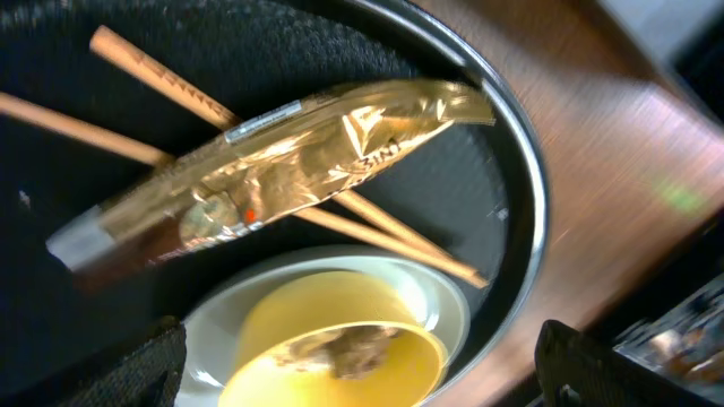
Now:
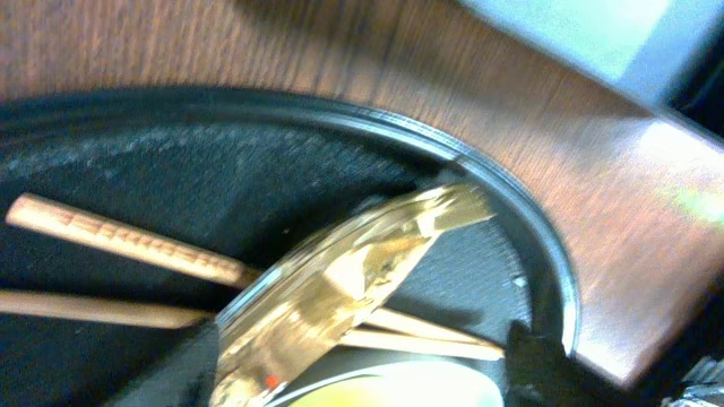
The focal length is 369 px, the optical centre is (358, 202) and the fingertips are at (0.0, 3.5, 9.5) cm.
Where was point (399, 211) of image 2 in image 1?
[419, 89]
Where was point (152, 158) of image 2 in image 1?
[219, 19]
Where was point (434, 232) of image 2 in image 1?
[445, 118]
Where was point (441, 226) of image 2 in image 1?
[452, 116]
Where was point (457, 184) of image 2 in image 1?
[474, 94]
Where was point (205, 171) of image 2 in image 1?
[262, 42]
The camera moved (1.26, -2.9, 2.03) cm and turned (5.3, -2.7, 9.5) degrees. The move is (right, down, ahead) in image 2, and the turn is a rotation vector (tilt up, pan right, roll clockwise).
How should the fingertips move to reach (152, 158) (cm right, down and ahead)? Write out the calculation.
Match in image 1: (219, 19)
Lens distortion: small
With the camera's turn undone = (219, 19) rotated by (-5.3, 2.7, -9.5) degrees = (219, 85)
Parallax in y = 85 − 158 = -73 px
Pixels from centre = 85 − 202 = -117 px
Depth = (focal length × move down − pixels from centre × move ahead) ÷ parallax = (369 × (-2.9) − (-117) × 2.03) ÷ (-73) = (-1070.1 − (-237.51)) ÷ (-73) = -832.59 ÷ (-73) = 11.4 cm
Right of the camera = (x − centre x) × depth ÷ focal length = (152 − 358) × 11.4 ÷ 369 = -6.4 cm
Down from the camera = (y − centre y) × depth ÷ focal length = (158 − 202) × 11.4 ÷ 369 = -1.4 cm
From the fingertips = (right, down, depth) − fingertips = (-6.4, -1.4, 11.4) − (0.0, 3.5, 9.5) = (-6.4, -4.9, 1.9) cm
Between the fingers? no
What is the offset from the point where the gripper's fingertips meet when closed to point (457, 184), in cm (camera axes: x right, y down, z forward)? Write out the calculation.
Match in image 1: (474, 94)
Lens distortion: small
With the camera's turn undone = (474, 94) rotated by (-5.3, 2.7, -9.5) degrees = (474, 110)
Parallax in y = 110 − 184 = -74 px
Pixels from centre = 110 − 202 = -92 px
Depth = (focal length × move down − pixels from centre × move ahead) ÷ parallax = (369 × (-2.9) − (-92) × 2.03) ÷ (-74) = (-1070.1 − (-186.76)) ÷ (-74) = -883.34 ÷ (-74) = 11.9 cm
Right of the camera = (x − centre x) × depth ÷ focal length = (457 − 358) × 11.9 ÷ 369 = 3.2 cm
Down from the camera = (y − centre y) × depth ÷ focal length = (184 − 202) × 11.9 ÷ 369 = -0.6 cm
From the fingertips = (right, down, depth) − fingertips = (3.2, -0.6, 11.9) − (0.0, 3.5, 9.5) = (3.2, -4.1, 2.4) cm
Between the fingers? no
